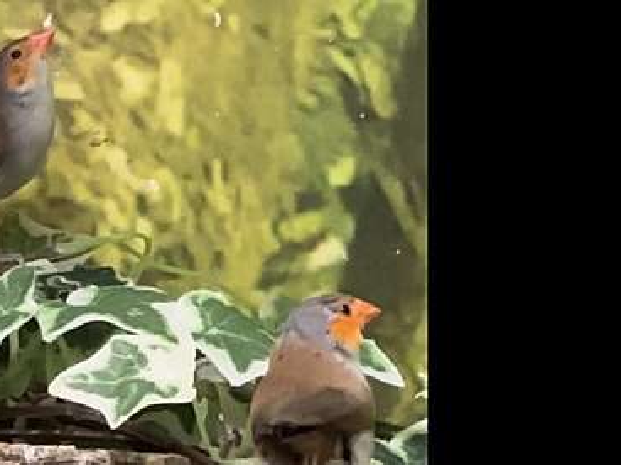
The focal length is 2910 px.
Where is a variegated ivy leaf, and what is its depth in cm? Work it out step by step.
Position in the image: (130, 376)
Opposite edges: (49, 393), (193, 364)
Span in the image = √((193 − 49)² + (393 − 364)²) = 147 px
Physical span ≈ 4.9 cm
Distance from the camera = focal length × physical span / span in the image = 2910 × 4.9 / 147 = 97.0 cm
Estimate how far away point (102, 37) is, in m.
0.998
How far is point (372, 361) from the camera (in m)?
0.982
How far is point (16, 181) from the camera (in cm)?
99.2
